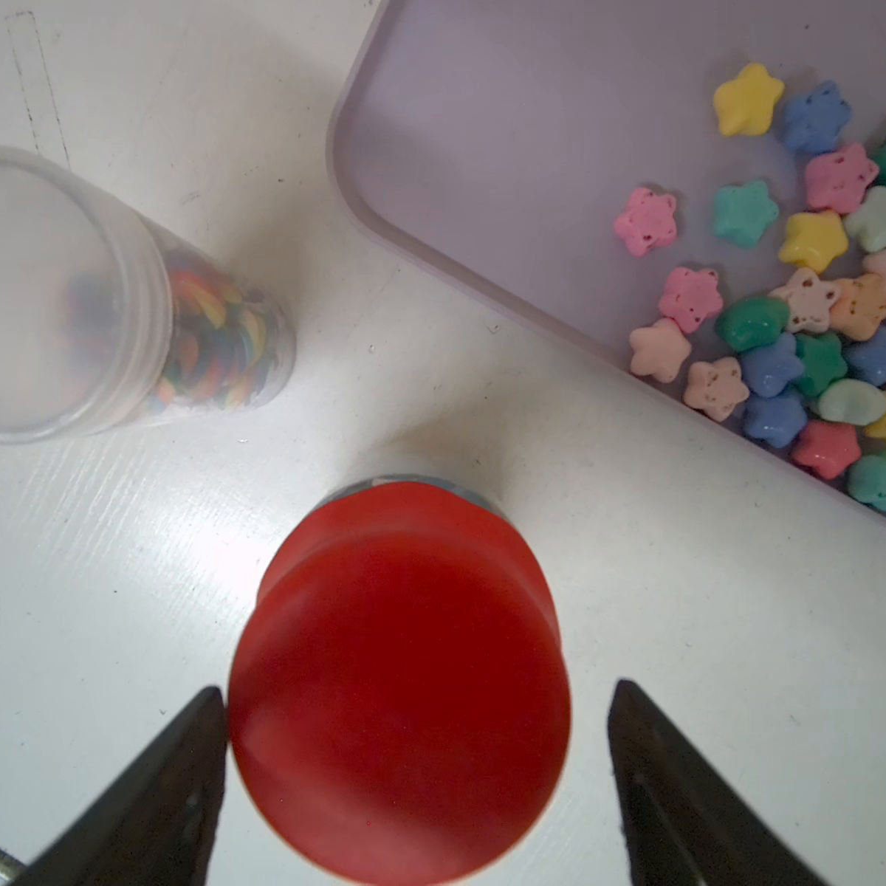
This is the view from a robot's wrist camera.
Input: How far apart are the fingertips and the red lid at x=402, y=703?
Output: 0.8 centimeters
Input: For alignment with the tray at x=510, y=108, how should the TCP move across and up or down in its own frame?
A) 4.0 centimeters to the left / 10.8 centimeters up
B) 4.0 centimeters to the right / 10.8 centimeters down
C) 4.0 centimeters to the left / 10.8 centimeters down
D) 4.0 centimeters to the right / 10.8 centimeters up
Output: D
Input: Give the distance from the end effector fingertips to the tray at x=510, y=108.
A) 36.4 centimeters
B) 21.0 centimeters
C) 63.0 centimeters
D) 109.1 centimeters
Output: B
